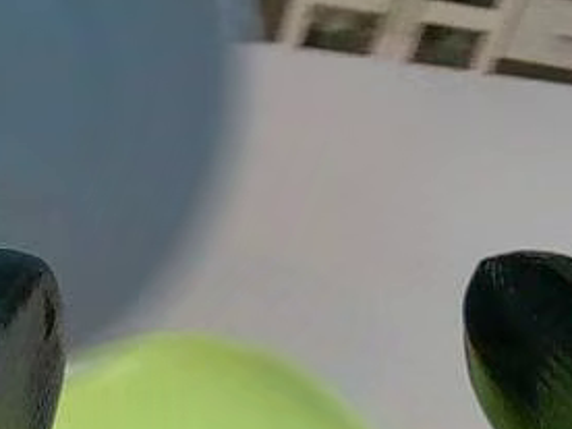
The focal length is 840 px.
Question: the spot at <115, 54> or the spot at <115, 388> nearer to camera
Answer: the spot at <115, 54>

Question: Tell me how far into the scene the spot at <1, 336> sits, measured from the camera.
Answer: 7.5cm

Question: the depth at the spot at <40, 423>?
Answer: 9.3cm

Question: How far away from the viewer does the spot at <36, 417> sit?
Answer: 9.0cm

